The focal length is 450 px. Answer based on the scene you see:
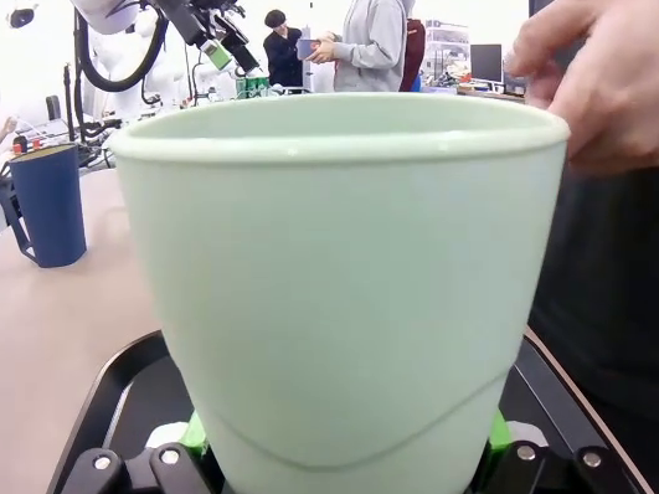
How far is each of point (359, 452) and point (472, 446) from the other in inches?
1.12

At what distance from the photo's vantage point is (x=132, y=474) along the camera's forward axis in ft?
0.289

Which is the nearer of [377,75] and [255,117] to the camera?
[255,117]

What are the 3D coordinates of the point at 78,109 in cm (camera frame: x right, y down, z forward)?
(-119.0, -65.9, 183.6)

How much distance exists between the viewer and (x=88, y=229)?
51.4 cm

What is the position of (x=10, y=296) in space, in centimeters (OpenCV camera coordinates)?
(-31.2, 4.3, 35.9)

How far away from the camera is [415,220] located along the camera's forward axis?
52 mm

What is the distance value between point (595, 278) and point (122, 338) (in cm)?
34.8

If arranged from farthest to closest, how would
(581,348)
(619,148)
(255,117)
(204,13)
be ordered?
(204,13), (581,348), (619,148), (255,117)

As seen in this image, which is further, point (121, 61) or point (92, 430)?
point (121, 61)

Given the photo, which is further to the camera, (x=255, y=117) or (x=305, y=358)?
(x=255, y=117)

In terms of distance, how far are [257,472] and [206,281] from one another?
0.046 metres

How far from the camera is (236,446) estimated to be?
0.081 m

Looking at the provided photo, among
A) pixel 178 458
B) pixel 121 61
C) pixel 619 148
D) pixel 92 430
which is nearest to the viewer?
pixel 178 458

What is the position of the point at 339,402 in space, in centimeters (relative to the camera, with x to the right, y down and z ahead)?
(0.1, 2.4, 6.6)

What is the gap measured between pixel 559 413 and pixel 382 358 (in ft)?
0.688

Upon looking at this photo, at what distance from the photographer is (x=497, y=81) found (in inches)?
140.43

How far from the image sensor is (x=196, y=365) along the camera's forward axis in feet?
0.240

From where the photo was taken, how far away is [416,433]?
72 mm

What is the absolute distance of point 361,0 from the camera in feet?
5.883

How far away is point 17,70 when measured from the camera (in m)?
2.482

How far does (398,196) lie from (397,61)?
6.505ft

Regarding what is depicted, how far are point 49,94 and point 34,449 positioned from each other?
3.454 meters
